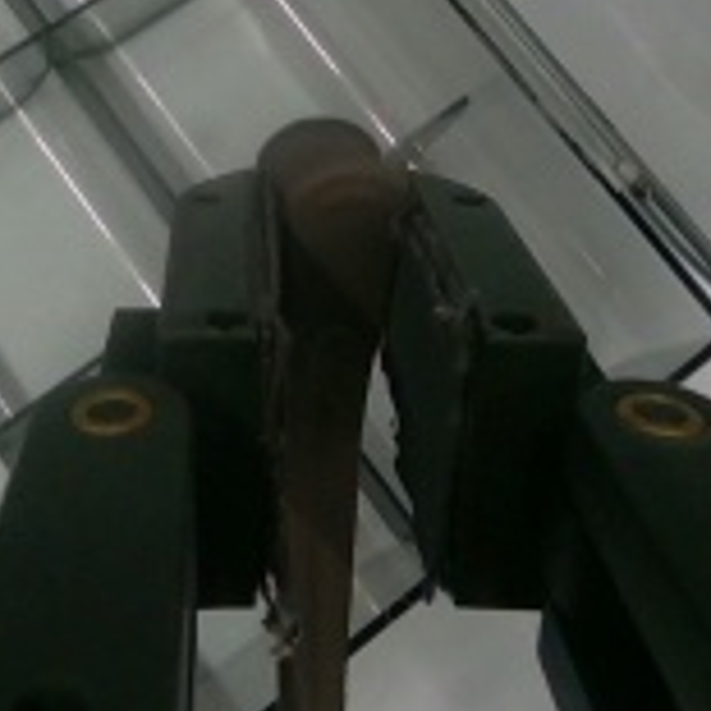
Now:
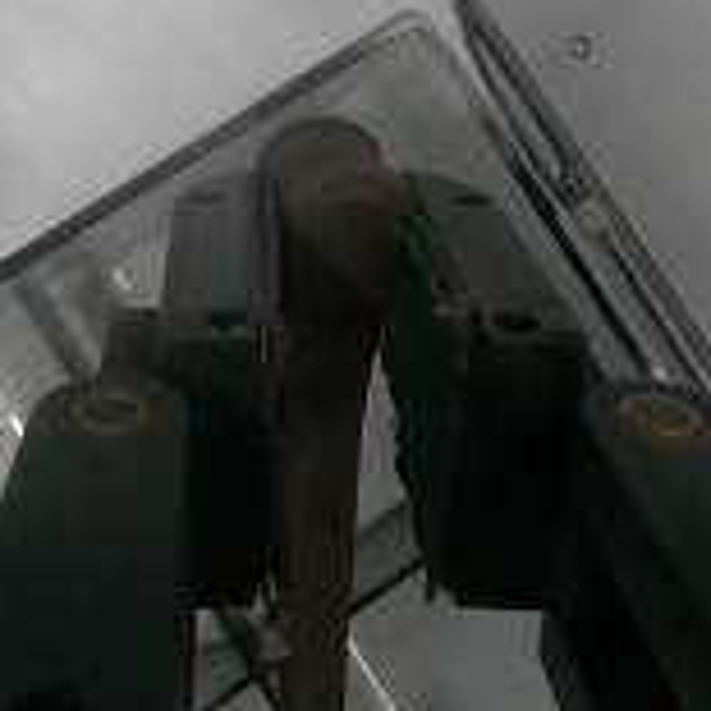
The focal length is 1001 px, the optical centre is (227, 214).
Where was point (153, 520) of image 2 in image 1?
on the gripper
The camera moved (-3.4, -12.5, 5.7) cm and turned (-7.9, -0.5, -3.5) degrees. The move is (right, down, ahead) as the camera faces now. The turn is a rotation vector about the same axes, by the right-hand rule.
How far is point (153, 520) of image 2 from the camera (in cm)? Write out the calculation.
In image 1: it moves with the camera, so can't triangulate
Depth by eye: about 6.0 cm
